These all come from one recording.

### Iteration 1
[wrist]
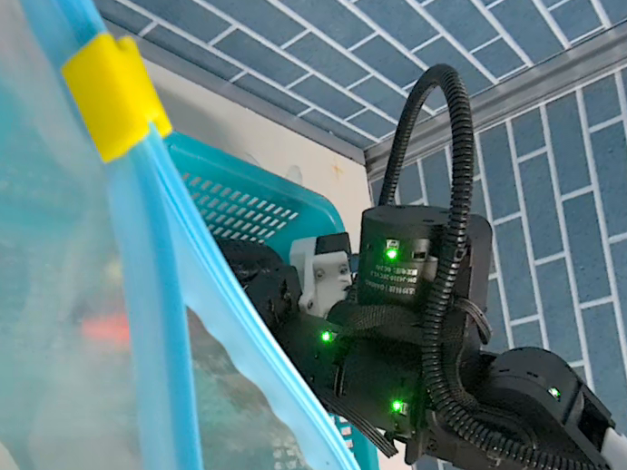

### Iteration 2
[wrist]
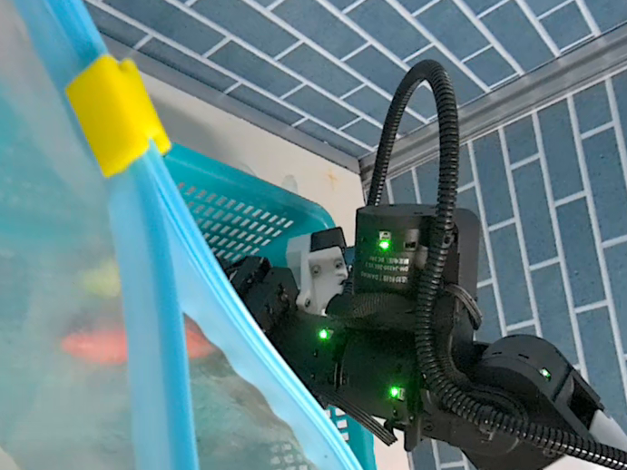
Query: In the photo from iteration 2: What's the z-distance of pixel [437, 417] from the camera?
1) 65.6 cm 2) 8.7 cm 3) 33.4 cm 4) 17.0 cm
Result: 3) 33.4 cm
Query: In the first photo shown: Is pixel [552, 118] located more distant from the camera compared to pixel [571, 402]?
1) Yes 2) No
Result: 1) Yes
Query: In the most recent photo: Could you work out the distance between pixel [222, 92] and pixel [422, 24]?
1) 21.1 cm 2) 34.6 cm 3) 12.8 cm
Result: 1) 21.1 cm
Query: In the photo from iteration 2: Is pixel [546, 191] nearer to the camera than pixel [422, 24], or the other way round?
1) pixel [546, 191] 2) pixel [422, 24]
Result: 2) pixel [422, 24]
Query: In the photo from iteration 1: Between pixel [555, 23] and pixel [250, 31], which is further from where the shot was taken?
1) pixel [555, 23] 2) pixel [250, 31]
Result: 1) pixel [555, 23]
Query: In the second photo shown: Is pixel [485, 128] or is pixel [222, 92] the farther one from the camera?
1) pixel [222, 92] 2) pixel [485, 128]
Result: 2) pixel [485, 128]
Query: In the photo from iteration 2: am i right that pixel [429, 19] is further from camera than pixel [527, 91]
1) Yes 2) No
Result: 2) No
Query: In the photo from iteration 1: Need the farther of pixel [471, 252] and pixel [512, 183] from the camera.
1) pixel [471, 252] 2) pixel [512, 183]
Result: 2) pixel [512, 183]
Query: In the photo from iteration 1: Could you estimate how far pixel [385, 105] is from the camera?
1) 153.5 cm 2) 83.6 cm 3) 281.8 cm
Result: 2) 83.6 cm
